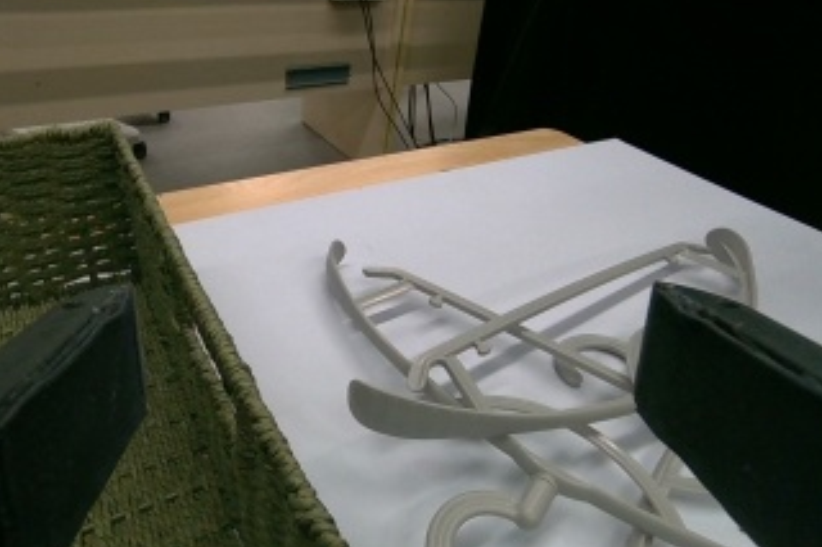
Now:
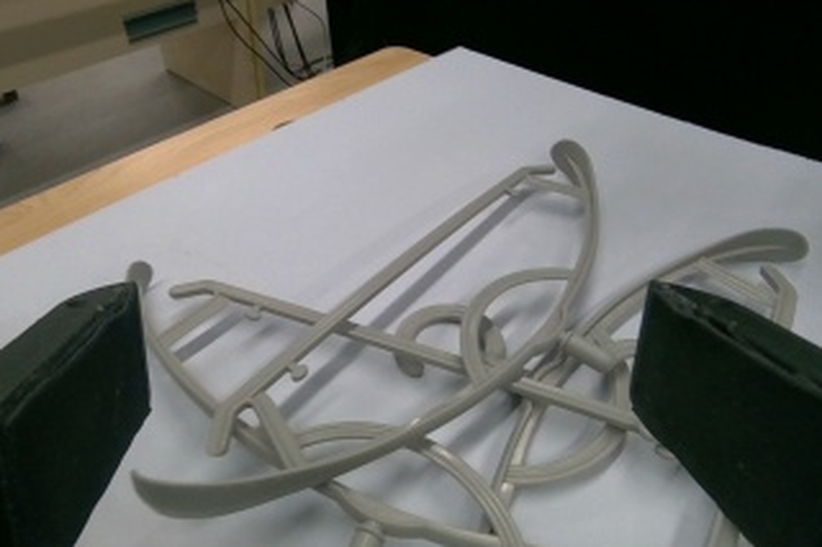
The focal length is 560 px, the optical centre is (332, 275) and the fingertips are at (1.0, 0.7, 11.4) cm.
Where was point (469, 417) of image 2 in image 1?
[630, 426]
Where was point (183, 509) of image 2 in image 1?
[383, 423]
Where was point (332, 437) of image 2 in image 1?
[507, 408]
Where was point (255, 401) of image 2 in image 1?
[448, 360]
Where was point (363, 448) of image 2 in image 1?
[541, 414]
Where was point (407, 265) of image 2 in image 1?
[572, 294]
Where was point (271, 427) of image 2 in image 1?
[462, 381]
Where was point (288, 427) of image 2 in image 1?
[477, 387]
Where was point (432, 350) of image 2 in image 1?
[597, 363]
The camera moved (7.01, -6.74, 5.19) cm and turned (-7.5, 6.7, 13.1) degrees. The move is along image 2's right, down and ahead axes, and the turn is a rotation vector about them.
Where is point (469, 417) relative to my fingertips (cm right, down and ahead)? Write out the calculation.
Match in image 1: (630, 426)
Lens distortion: small
Corrected for the turn = (630, 426) rotated by (7.5, -6.7, -13.1) degrees = (563, 286)
Parallax in y = 286 − 417 = -131 px
Pixels from centre = 286 − 275 = 11 px
Depth = (focal length × move down − pixels from centre × move ahead) / parallax = (560 × (-6.74) − 11 × 5.19) / (-131) = (-3774.4 − 57.09) / (-131) = -3831.49 / (-131) = 29.2 cm
Right of the camera = (x − centre x) × depth / focal length = (469 − 332) × 29.2 / 560 = 7.1 cm
Down from the camera = (y − centre y) × depth / focal length = (417 − 275) × 29.2 / 560 = 7.4 cm
From the fingertips = (right, down, depth) − fingertips = (7.1, 7.4, 29.2) − (1.0, 0.7, 11.4) = (6.1, 6.7, 17.8) cm
Would the fingertips close on that exact spot? no
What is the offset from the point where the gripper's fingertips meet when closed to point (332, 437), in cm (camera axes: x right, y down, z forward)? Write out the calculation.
Match in image 1: (507, 408)
Lens distortion: small
Corrected for the turn = (507, 408) rotated by (7.5, -6.7, -13.1) degrees = (451, 297)
Parallax in y = 297 − 437 = -140 px
Pixels from centre = 297 − 275 = 22 px
Depth = (focal length × move down − pixels from centre × move ahead) / parallax = (560 × (-6.74) − 22 × 5.19) / (-140) = (-3774.4 − 114.18) / (-140) = -3888.58 / (-140) = 27.8 cm
Right of the camera = (x − centre x) × depth / focal length = (332 − 332) × 27.8 / 560 = 0.0 cm
Down from the camera = (y − centre y) × depth / focal length = (437 − 275) × 27.8 / 560 = 8.0 cm
From the fingertips = (right, down, depth) − fingertips = (0.0, 8.0, 27.8) − (1.0, 0.7, 11.4) = (-1.0, 7.3, 16.4) cm
Would the fingertips close on that exact spot? no
